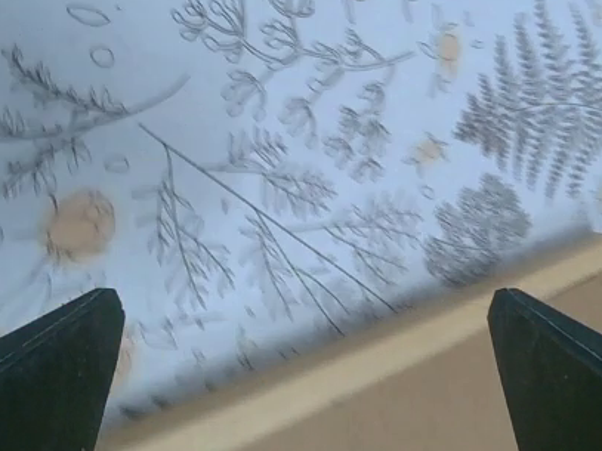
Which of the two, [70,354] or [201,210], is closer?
[70,354]

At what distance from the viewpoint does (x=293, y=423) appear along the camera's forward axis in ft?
0.736

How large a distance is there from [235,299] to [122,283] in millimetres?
40

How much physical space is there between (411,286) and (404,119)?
6.9 cm

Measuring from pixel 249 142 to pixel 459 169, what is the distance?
4.24 inches

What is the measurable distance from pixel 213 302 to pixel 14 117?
82 millimetres

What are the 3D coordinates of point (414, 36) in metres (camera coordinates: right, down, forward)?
(0.045, -0.075, 0.249)

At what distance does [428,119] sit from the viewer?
260 mm

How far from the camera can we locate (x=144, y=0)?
18.3cm

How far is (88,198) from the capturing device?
18.0 cm

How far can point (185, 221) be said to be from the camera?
0.199 m

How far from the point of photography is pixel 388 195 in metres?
0.250

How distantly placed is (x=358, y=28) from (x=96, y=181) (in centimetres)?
11.1

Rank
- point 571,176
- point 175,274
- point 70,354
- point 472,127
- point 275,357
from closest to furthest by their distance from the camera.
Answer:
1. point 70,354
2. point 175,274
3. point 275,357
4. point 472,127
5. point 571,176

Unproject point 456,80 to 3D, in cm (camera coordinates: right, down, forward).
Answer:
(6.6, -6.2, 26.7)

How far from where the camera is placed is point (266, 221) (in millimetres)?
217

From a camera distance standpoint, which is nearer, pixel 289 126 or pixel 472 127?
pixel 289 126

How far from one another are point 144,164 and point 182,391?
73 millimetres

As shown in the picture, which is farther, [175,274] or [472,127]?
[472,127]

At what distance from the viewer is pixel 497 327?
14.2cm

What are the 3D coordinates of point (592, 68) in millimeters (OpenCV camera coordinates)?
(156, -84, 332)

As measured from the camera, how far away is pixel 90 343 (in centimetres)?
12.8

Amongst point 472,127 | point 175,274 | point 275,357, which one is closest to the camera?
point 175,274
